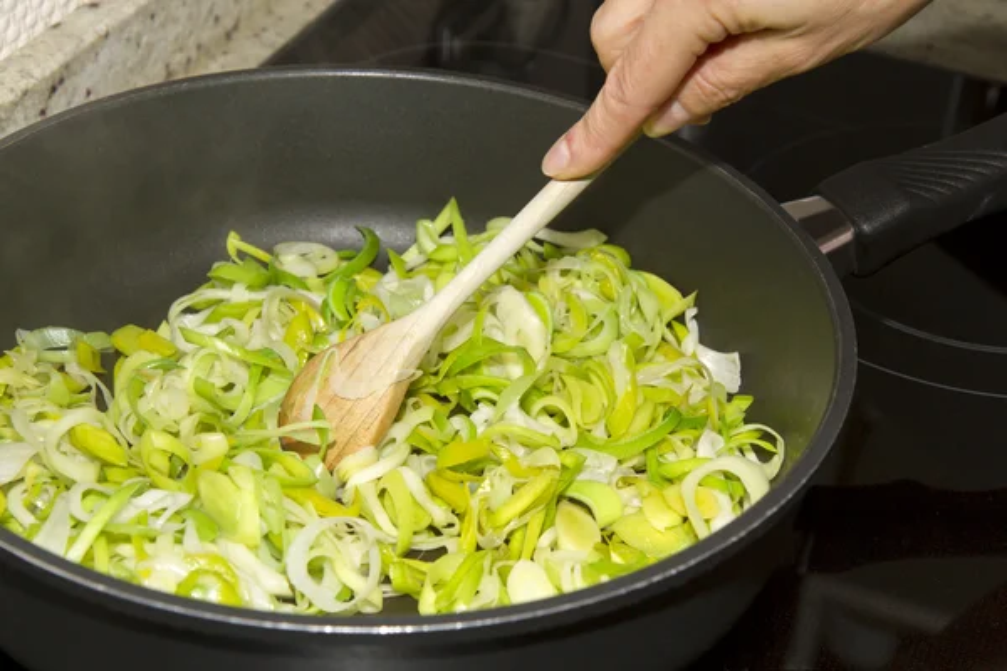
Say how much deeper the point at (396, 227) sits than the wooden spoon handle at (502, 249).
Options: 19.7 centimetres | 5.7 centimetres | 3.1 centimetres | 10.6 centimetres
10.6 centimetres

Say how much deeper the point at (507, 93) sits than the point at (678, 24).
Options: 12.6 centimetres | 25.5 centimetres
12.6 centimetres

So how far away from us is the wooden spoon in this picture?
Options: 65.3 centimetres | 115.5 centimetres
65.3 centimetres

